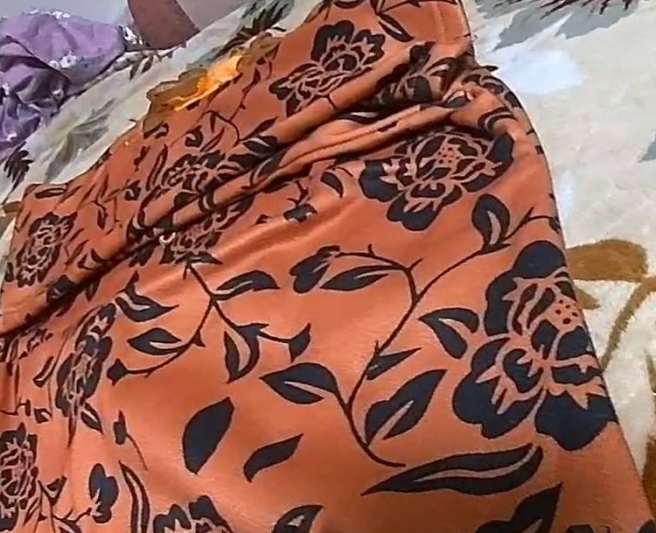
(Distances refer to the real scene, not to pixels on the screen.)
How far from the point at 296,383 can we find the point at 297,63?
0.772 feet

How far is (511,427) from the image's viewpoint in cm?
13.8

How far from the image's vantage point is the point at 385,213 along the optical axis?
235 millimetres

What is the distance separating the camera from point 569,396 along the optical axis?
0.13 m

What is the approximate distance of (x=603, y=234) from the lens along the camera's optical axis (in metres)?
0.17

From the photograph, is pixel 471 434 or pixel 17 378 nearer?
pixel 471 434

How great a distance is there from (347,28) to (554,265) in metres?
0.23

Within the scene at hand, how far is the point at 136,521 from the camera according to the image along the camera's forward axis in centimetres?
19.7

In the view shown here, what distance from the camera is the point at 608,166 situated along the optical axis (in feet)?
0.63

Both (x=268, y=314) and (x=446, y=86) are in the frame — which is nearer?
(x=268, y=314)

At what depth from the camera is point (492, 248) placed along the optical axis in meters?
0.18

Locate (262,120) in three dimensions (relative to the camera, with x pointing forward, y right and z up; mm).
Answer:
(338, -44, 95)

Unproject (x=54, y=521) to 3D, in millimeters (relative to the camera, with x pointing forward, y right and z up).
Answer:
(227, -146, -117)

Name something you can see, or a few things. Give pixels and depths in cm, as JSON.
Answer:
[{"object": "purple cloth", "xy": [24, 72], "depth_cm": 70.1}, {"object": "garment", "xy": [261, 345], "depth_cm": 21.5}]

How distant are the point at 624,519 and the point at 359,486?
0.07 m

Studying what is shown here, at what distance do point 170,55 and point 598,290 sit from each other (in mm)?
659

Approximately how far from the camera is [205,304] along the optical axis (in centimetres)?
23.8
